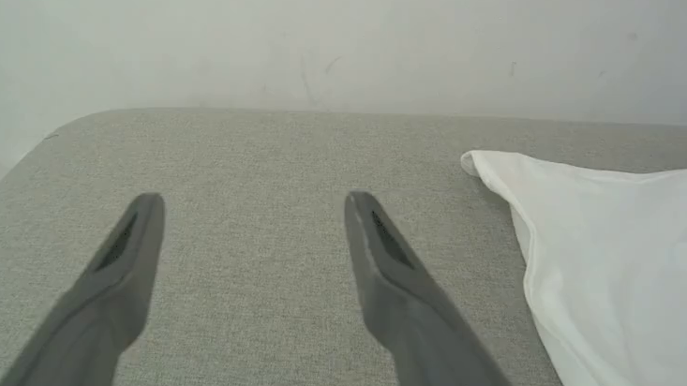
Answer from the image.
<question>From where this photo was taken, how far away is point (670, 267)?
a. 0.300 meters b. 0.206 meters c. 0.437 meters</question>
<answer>a. 0.300 meters</answer>
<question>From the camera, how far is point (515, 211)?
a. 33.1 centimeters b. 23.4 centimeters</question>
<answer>a. 33.1 centimeters</answer>
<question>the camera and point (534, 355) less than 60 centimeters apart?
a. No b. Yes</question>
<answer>b. Yes</answer>
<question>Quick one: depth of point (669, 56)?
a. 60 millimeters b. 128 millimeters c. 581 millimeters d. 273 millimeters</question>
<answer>c. 581 millimeters</answer>
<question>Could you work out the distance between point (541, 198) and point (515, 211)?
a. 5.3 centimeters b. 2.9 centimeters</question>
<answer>b. 2.9 centimeters</answer>
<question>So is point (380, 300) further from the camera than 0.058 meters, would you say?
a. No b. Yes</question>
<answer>b. Yes</answer>
